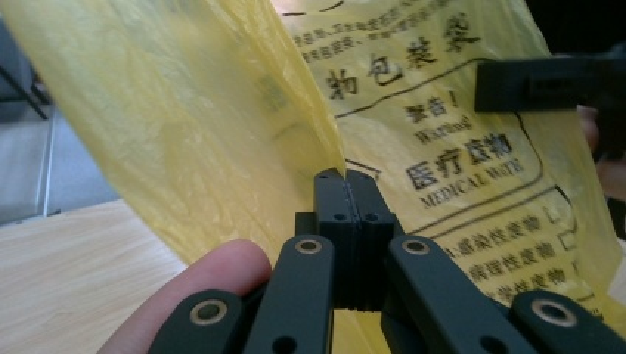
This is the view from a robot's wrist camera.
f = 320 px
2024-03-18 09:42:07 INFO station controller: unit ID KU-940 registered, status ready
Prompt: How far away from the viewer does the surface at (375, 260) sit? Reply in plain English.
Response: The surface at (375, 260) appears at a camera distance of 8.1 centimetres.

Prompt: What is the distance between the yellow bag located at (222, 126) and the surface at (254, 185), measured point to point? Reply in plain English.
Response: The straight-line distance between the yellow bag located at (222, 126) and the surface at (254, 185) is 3.0 centimetres.

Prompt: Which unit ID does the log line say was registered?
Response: KU-940

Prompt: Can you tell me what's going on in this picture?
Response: A black gripper is holding a thin yellow plastic medical waste bag printed with Chinese and English text above a light wooden surface, with a fingertip visible beside the gripper.

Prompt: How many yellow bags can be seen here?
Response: There is one yellow bag.

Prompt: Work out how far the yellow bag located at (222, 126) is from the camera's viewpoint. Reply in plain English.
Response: The distance between the lens and the yellow bag located at (222, 126) is 13.8 centimetres.

